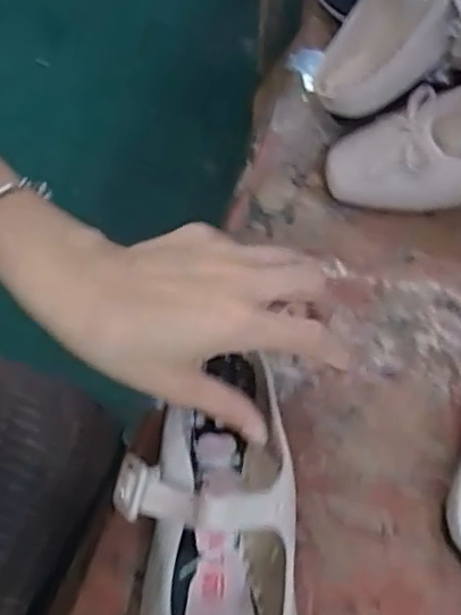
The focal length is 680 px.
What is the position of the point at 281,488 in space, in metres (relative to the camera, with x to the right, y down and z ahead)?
(0.025, 0.085, 0.328)

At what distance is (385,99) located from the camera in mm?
460

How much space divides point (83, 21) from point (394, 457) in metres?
1.522

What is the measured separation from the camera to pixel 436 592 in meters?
0.361

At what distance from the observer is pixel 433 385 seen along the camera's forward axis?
1.373 ft

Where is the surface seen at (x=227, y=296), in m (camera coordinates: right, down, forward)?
(0.000, -0.006, 0.334)

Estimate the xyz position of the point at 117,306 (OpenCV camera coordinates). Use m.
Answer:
(-0.052, -0.001, 0.323)

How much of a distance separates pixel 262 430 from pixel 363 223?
0.183 m

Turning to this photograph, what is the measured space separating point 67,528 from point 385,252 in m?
0.279

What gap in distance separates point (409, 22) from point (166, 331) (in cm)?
28.3

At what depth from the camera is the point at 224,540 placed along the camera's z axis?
1.208ft

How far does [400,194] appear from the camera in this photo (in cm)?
43.8

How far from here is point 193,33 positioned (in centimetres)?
164.4

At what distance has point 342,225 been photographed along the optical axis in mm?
468

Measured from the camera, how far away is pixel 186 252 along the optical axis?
0.340 m

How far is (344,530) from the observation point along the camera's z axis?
1.236ft
